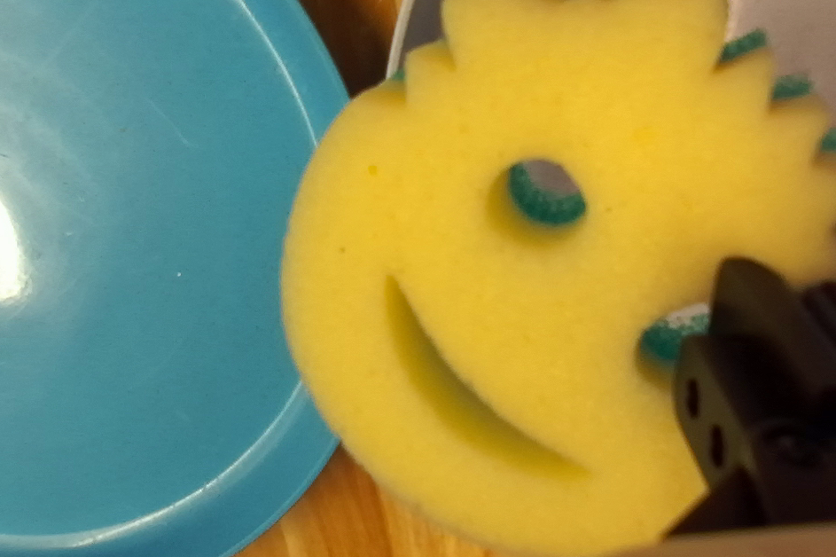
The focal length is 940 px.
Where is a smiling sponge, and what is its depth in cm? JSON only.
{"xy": [485, 278], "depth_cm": 15.4}
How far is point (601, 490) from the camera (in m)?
0.16
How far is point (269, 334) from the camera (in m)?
0.29
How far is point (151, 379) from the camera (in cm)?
29.6
